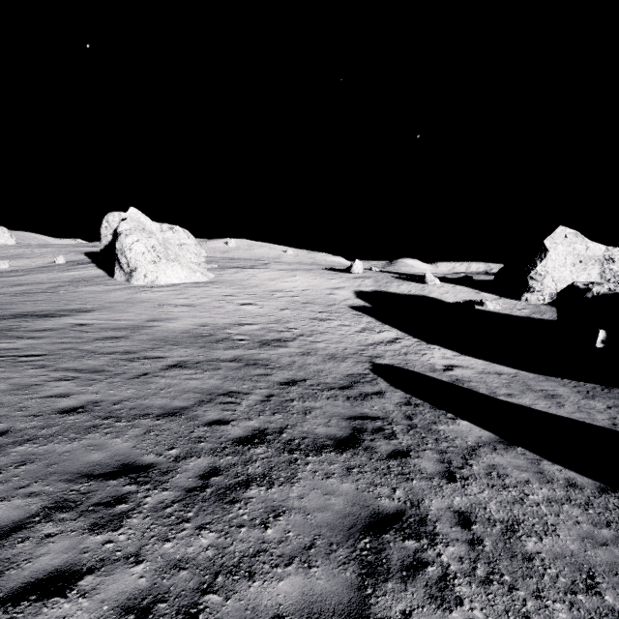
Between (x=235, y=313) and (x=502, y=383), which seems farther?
(x=235, y=313)

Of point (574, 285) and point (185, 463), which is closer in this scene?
point (185, 463)

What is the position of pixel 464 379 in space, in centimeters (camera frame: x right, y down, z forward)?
(692, 313, 1380)

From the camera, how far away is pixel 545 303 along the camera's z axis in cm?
3052

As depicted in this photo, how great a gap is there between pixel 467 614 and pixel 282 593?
6.48 feet

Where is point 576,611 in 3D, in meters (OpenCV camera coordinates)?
(2.99, 3.37, 3.46)

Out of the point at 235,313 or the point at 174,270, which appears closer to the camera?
the point at 235,313

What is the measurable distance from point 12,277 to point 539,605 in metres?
48.3

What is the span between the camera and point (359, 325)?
74.2 feet

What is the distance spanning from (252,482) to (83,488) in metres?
2.44

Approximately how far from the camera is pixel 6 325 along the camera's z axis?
1398cm

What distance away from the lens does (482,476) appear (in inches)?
245

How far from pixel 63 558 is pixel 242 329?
48.2ft

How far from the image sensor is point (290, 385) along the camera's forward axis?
10516 millimetres

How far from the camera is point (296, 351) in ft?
49.2

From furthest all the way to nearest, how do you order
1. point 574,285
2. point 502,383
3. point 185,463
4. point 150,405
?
point 574,285
point 502,383
point 150,405
point 185,463

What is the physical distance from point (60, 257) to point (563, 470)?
56256 mm

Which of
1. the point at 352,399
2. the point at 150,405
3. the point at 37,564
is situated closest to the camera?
the point at 37,564

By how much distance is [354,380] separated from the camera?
39.4ft

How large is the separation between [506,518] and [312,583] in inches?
137

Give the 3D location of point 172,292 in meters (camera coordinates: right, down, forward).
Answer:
(-11.55, -1.43, 26.11)

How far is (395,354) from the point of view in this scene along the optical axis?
16.9 m

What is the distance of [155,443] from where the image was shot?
5949 mm
